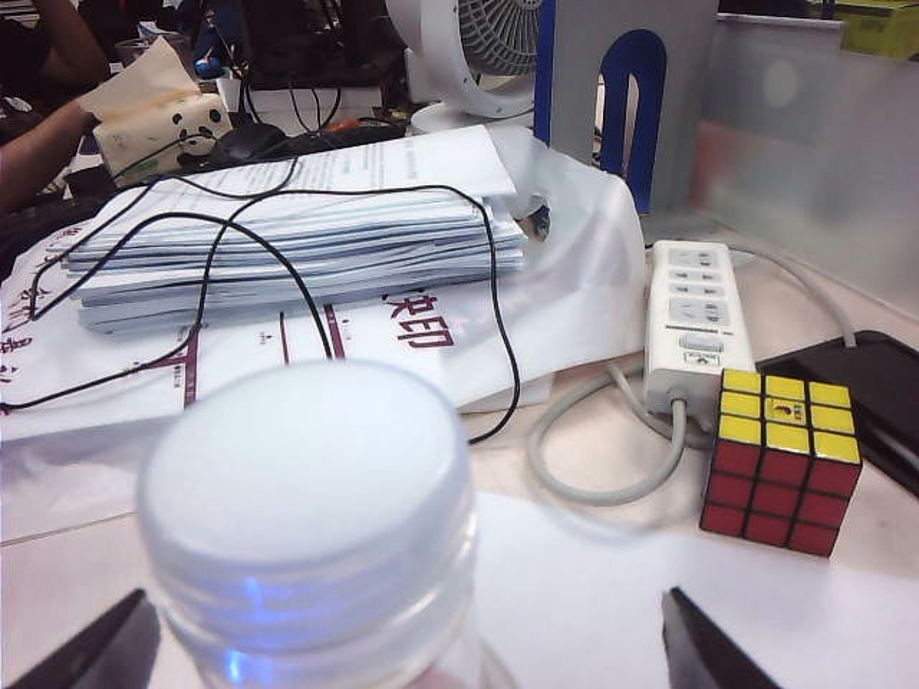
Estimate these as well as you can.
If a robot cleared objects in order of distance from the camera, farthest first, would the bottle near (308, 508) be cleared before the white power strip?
no

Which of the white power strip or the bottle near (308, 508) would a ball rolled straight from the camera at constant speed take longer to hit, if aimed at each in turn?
the white power strip

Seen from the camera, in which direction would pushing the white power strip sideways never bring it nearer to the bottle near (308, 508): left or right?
right

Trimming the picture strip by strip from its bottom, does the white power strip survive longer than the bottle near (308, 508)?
yes

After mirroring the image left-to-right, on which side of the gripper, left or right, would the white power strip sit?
left

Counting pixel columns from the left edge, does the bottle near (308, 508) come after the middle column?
no

